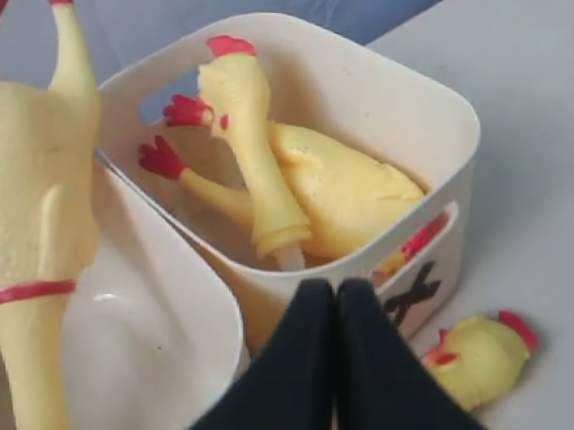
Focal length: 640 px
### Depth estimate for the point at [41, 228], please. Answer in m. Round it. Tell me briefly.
The point at [41, 228] sits about 0.35 meters away.

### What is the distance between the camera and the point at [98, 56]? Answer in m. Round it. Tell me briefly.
0.64 meters, roughly.

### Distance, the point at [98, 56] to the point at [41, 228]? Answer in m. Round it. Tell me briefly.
Roughly 0.34 meters.

